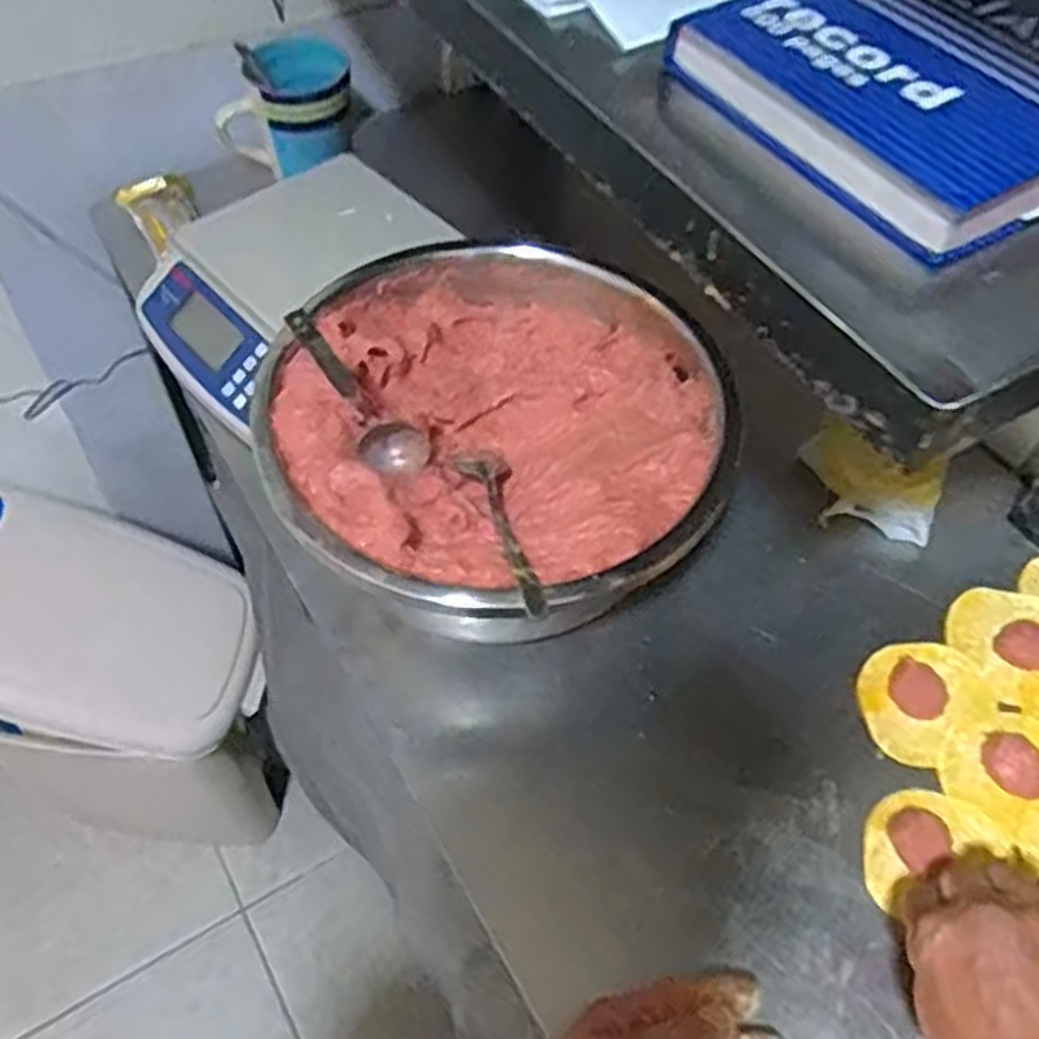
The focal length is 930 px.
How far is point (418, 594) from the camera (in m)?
0.539
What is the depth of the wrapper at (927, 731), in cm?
59.1
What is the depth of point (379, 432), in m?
0.510
